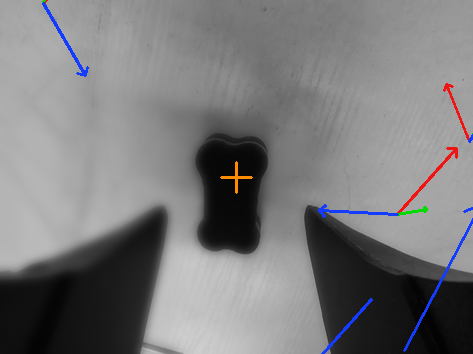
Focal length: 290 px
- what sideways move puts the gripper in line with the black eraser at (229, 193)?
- left by 0.3 centimeters
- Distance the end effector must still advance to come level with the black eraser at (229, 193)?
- approx. 1.9 centimeters
